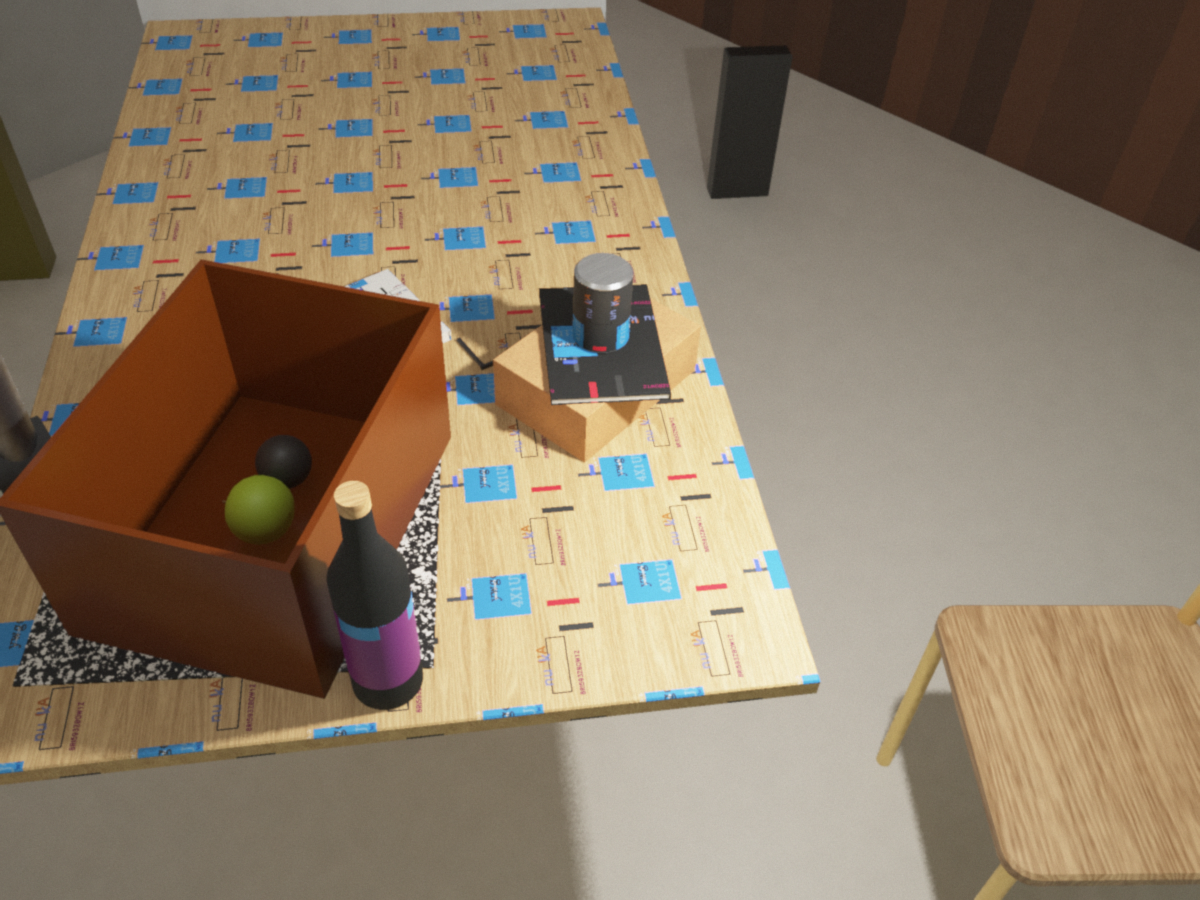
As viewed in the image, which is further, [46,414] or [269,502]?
[46,414]

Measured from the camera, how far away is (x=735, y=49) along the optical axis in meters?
3.000

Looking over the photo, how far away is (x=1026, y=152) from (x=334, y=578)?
307.3cm

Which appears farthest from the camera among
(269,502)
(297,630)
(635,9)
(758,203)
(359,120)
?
(635,9)

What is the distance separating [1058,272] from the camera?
10.208ft

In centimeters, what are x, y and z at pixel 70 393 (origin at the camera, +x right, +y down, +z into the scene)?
(-70.5, -7.5, 145.3)

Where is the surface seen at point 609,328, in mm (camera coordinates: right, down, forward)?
(12, -153, 1374)

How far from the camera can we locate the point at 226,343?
1385mm

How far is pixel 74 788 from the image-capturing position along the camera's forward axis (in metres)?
1.946

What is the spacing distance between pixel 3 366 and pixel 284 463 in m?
0.316

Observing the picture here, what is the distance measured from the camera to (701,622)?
123.7 cm

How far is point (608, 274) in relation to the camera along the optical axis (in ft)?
4.405

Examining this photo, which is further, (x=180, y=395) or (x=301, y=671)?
(x=180, y=395)

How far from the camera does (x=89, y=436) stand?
1143 mm

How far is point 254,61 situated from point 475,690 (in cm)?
146.0

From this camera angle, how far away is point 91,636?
3.869 ft

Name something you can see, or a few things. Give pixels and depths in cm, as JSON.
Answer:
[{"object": "bottle", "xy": [373, 607], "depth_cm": 101.2}, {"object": "hex key", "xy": [474, 356], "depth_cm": 152.2}]

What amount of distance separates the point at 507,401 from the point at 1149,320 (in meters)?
2.251
